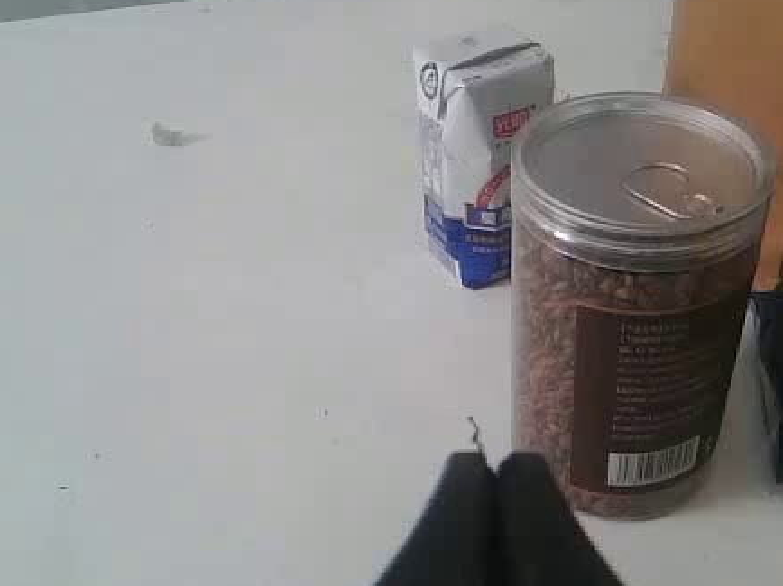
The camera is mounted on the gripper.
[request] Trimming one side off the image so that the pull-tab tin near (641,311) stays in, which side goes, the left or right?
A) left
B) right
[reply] A) left
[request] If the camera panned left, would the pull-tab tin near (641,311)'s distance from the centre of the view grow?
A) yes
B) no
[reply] A) yes
